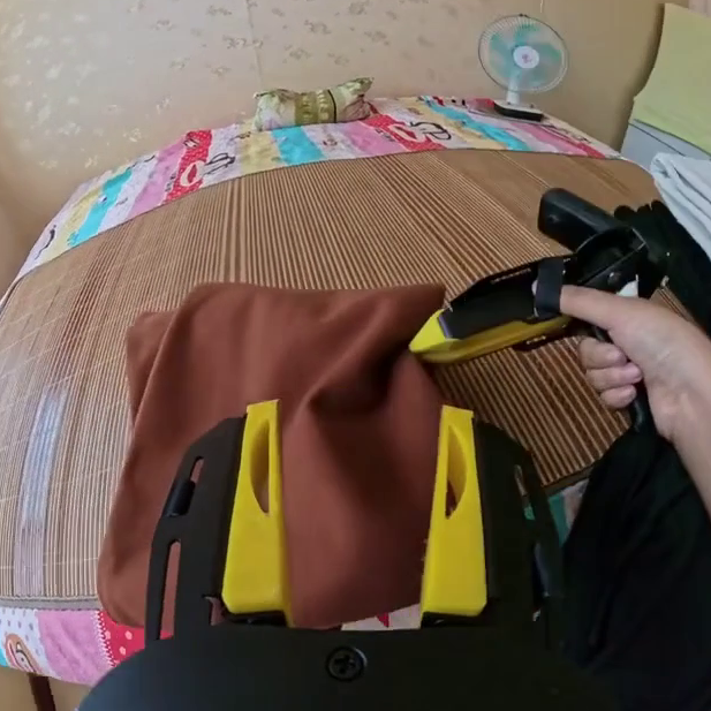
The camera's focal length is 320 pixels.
Measured from the camera, the point at (350, 209) is 612 mm away.
From where the picture was taken, the point at (246, 221) is about 621 mm away.
In camera coordinates, the point at (197, 154) has a depth of 1052 mm.
